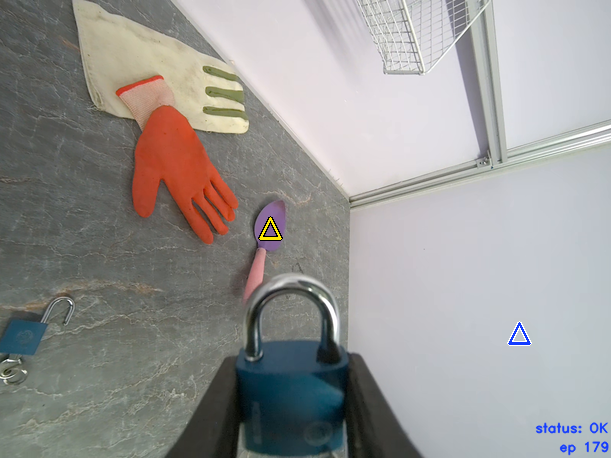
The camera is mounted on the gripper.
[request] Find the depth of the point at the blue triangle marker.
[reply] 558mm
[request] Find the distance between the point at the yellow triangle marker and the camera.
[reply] 486mm
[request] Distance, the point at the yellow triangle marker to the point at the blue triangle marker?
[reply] 539mm
